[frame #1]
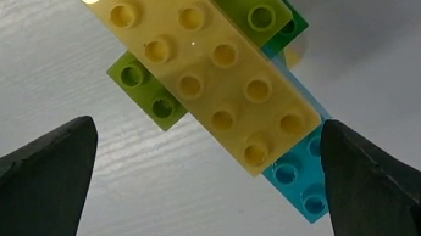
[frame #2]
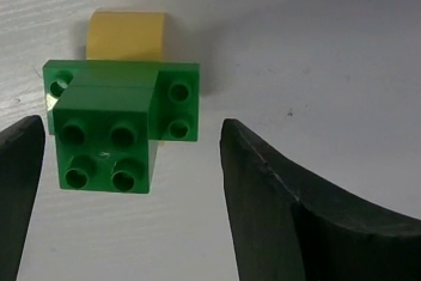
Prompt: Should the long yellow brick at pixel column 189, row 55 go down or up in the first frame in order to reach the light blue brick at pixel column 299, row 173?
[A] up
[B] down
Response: [B]

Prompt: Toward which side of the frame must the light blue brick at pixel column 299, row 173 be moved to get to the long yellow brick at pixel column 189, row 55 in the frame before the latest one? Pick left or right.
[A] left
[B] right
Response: [A]

